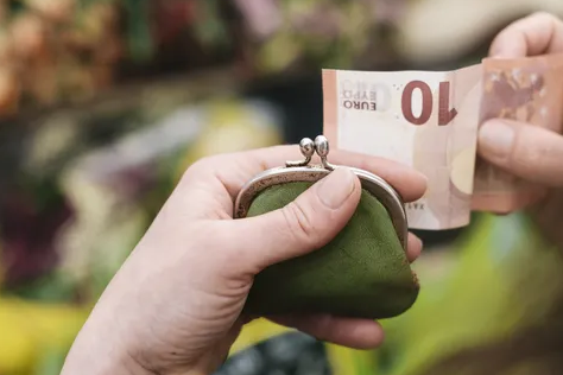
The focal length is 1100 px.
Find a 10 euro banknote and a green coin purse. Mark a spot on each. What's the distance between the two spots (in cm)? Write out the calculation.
10 euro banknote: at (444, 128), depth ~ 45.8 cm
Green coin purse: at (343, 259), depth ~ 45.2 cm
Difference in the image plane ~ 6.9 cm
Depth difference = 45.8 - 45.2 = 0.6 cm
Distance = sqrt(difference in the image plane**2 + depth difference**2) = sqrt(6.9**2 + 0.6**2) = 6.9 cm
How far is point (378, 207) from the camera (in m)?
0.450
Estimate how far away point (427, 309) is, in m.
0.523
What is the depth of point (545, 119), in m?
0.477
